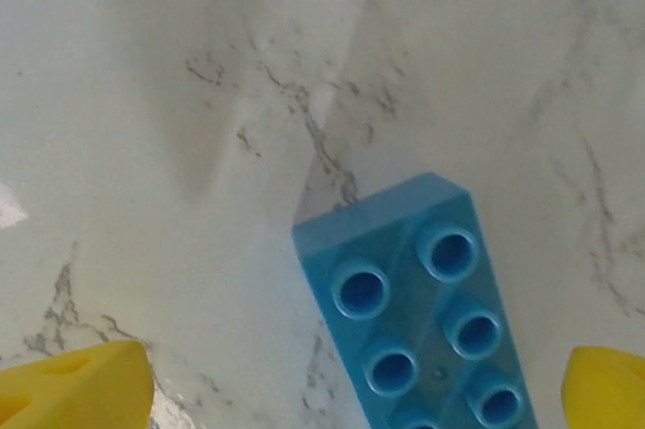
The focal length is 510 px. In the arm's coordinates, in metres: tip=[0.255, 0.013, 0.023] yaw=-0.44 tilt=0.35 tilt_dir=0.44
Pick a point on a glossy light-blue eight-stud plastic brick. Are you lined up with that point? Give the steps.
Glossy light-blue eight-stud plastic brick: pixel (425, 351)
Where the gripper would land: (357, 370)
Gap right in the picture ~ 0.012 m
Gap up in the picture ~ 0.006 m
Picture right, in the arm's axes = (cos(yaw), sin(yaw)) = (cos(-0.44), sin(-0.44)) = (0.905, -0.426)
Picture up, in the arm's axes = (-sin(yaw), cos(yaw)) = (0.426, 0.905)
Move = gap right * picture right + gap up * picture up = 0.012 * (0.905, -0.426) + 0.006 * (0.426, 0.905) = (0.013, 0.000) m
Target = tip + move = (0.255, 0.013) + (0.013, 0.000) = (0.268, 0.013) m
Distance to move = sqrt(0.013**2 + 0.000**2) = 0.013 m
Lined up (within 0.02 m)? 0.013 < 0.02, so yes
